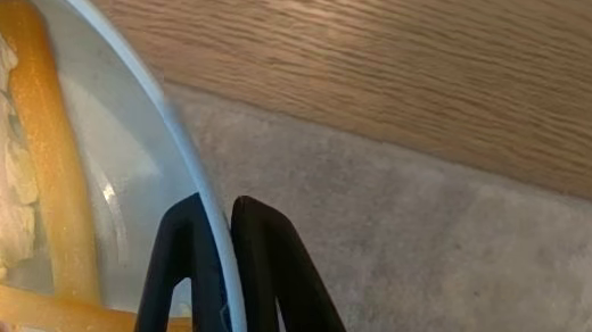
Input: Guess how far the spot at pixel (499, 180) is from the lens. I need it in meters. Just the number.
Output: 0.762
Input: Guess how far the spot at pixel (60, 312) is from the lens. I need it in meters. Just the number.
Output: 0.128
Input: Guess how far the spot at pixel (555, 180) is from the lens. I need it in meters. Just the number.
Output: 0.769
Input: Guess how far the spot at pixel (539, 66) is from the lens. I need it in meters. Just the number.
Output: 0.754
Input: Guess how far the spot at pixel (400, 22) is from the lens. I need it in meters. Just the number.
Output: 0.741
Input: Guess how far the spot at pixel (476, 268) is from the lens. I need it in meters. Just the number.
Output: 0.771
